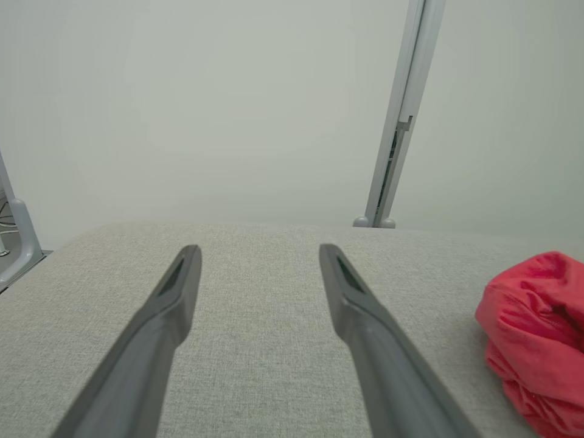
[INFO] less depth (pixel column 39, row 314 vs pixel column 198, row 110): pixel column 39, row 314
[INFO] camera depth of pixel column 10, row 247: 106.0 centimetres
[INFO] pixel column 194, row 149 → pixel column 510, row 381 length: 77.2 centimetres
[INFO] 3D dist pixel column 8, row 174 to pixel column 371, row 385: 111.6 centimetres
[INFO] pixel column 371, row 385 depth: 6.5 centimetres
